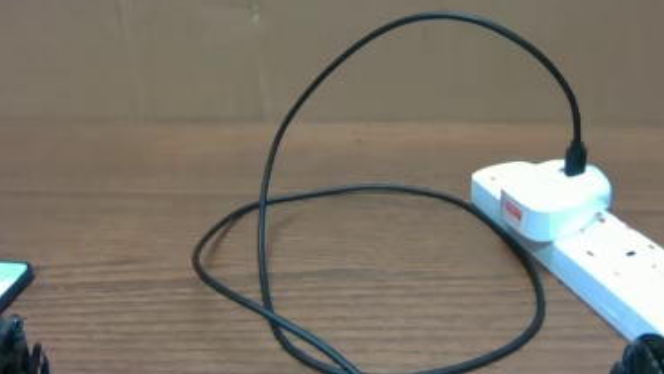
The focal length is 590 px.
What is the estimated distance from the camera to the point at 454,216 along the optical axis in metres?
0.46

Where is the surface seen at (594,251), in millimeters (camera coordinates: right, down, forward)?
(164, 40, 368)

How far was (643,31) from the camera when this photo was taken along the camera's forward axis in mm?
548

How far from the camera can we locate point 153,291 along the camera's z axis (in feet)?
1.33

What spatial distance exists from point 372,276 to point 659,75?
1.234 ft

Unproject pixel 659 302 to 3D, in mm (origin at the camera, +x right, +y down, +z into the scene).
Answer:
(183, 64, 329)

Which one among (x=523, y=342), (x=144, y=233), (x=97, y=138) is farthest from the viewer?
(x=97, y=138)

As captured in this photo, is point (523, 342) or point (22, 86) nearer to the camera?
point (523, 342)

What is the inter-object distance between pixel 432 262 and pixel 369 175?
0.450 ft

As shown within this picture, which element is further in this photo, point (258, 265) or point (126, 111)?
point (126, 111)

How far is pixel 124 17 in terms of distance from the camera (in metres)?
0.62

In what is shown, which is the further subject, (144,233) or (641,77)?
(641,77)

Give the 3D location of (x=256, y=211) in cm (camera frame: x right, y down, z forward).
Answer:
(-6.2, 1.9, 49.0)

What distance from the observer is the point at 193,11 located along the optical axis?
606mm

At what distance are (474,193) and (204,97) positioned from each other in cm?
33.4

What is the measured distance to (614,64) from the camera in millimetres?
568

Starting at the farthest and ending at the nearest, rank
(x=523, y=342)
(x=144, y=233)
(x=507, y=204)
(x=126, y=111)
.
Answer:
(x=126, y=111), (x=144, y=233), (x=507, y=204), (x=523, y=342)

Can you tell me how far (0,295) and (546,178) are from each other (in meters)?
0.37

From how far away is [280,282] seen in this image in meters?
0.41

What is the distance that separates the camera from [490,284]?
39.2 cm

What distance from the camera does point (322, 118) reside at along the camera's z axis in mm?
642

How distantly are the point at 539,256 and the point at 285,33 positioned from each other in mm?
345
